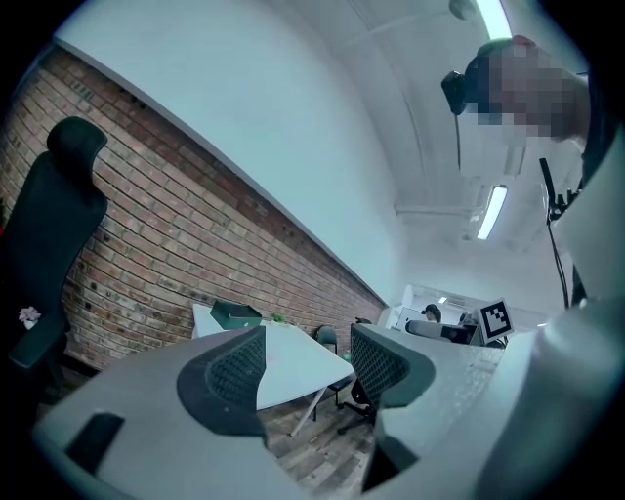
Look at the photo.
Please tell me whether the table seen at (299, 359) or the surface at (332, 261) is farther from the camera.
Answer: surface at (332, 261)
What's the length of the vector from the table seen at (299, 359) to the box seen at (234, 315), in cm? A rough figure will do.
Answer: 40
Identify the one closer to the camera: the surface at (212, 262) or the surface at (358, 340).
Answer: surface at (358, 340)
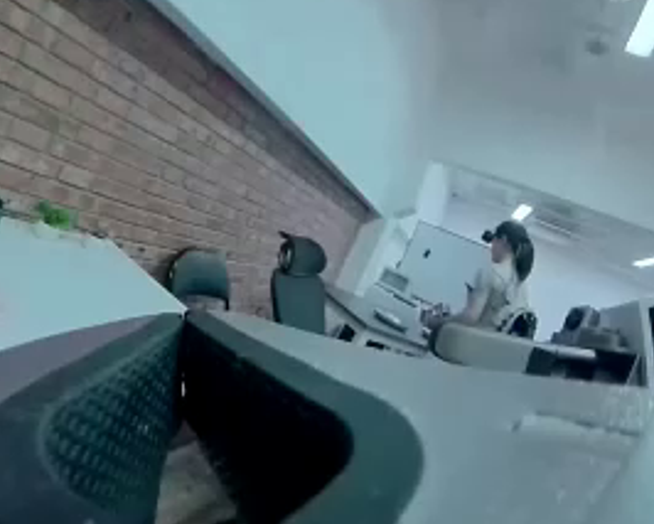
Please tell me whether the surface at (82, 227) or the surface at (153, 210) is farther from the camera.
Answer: surface at (153, 210)
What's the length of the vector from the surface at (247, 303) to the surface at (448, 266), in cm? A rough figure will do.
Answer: 328
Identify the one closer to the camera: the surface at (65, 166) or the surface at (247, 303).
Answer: surface at (65, 166)
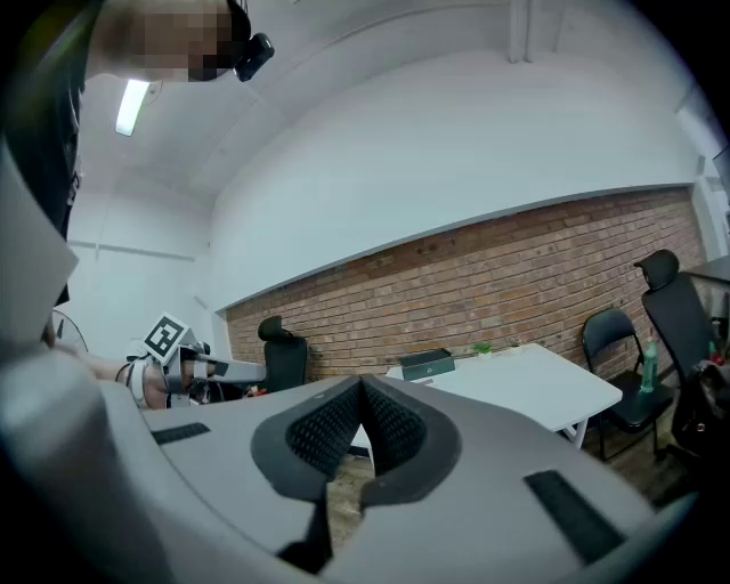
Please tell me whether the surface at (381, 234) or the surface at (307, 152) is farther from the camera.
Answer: surface at (307, 152)
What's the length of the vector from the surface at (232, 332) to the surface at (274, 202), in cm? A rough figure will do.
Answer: 171
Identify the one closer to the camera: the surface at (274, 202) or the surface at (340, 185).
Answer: surface at (340, 185)
